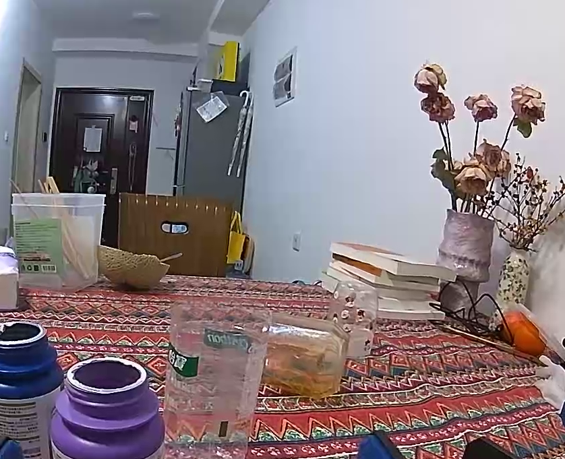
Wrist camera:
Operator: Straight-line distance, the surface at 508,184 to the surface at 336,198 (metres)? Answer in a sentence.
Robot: In the real scene, the surface at 508,184 and the surface at 336,198 are separated by 1.075 metres, point to point.
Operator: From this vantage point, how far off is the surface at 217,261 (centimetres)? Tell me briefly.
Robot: The surface at 217,261 is at a depth of 141.3 centimetres.
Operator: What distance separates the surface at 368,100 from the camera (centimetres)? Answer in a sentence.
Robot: The camera sees the surface at 368,100 at a depth of 167.1 centimetres.
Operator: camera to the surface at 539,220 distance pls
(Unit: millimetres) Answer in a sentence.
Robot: The camera is separated from the surface at 539,220 by 820 millimetres.
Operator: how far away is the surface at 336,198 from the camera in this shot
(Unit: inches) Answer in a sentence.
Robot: The distance from the camera to the surface at 336,198 is 75.6 inches.
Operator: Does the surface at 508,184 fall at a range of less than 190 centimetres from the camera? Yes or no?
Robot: yes
